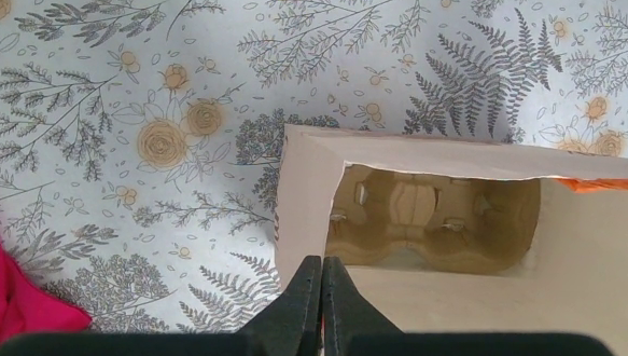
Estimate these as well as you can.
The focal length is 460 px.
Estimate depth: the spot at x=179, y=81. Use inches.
15.1 in

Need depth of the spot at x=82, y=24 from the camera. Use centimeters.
37.1 cm

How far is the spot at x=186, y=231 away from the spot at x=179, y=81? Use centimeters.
12.5 cm

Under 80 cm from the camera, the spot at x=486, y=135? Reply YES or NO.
YES

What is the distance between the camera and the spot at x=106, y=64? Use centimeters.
37.7 cm

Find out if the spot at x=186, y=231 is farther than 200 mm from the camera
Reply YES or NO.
YES

